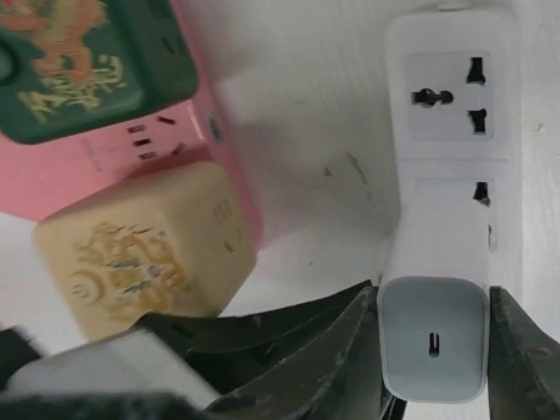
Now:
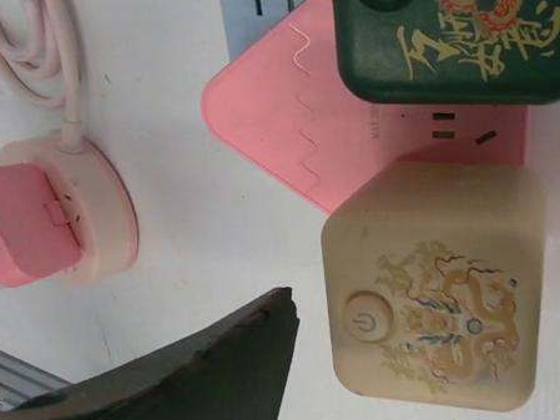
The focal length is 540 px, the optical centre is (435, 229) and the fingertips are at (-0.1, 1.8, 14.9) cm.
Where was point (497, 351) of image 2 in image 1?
[176, 283]
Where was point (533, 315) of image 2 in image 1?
[197, 253]
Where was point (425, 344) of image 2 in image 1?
[130, 294]
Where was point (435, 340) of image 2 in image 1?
[135, 289]
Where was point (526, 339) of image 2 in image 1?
[194, 269]
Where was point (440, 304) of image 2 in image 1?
[126, 263]
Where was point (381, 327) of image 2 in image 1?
[93, 291]
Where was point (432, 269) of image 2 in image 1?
[109, 241]
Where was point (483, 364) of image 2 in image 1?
[172, 296]
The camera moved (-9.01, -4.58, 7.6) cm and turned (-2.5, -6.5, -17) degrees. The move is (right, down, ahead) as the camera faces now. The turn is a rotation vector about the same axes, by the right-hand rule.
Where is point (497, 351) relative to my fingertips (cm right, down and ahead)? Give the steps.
Match in image 1: (176, 283)
Lens distortion: small
Without the rotation = (176, 283) rotated by (2.5, 6.5, 17) degrees = (246, 192)
Shift in x = 246 - 497 = -251 px
Pixels from centre = 246 - 435 = -189 px
Depth = (focal length * move right - pixels from centre * move ahead) / shift = (540 * (-9.01) - (-189) * 7.6) / (-251) = (-4865.4 - (-1436.4)) / (-251) = -3429 / (-251) = 13.7 cm
Right of the camera = (x - centre x) * depth / focal length = (497 - 435) * 13.7 / 540 = 1.6 cm
Down from the camera = (y - centre y) * depth / focal length = (351 - 229) * 13.7 / 540 = 3.1 cm
Offset = (right, down, depth) - fingertips = (1.6, 3.1, 13.7) - (-0.1, 1.8, 14.9) = (1.7, 1.3, -1.2) cm
Between the fingers? yes
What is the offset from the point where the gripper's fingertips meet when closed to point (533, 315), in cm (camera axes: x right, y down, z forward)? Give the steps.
Match in image 1: (197, 253)
Lens distortion: small
Without the rotation = (197, 253) rotated by (2.5, 6.5, 17) degrees = (272, 170)
Shift in x = 272 - 533 = -261 px
Pixels from centre = 272 - 435 = -163 px
Depth = (focal length * move right - pixels from centre * move ahead) / shift = (540 * (-9.01) - (-163) * 7.6) / (-261) = (-4865.4 - (-1238.8)) / (-261) = -3626.6 / (-261) = 13.9 cm
Right of the camera = (x - centre x) * depth / focal length = (533 - 435) * 13.9 / 540 = 2.5 cm
Down from the camera = (y - centre y) * depth / focal length = (315 - 229) * 13.9 / 540 = 2.2 cm
Offset = (right, down, depth) - fingertips = (2.5, 2.2, 13.9) - (-0.1, 1.8, 14.9) = (2.6, 0.4, -1.0) cm
Between the fingers? maybe
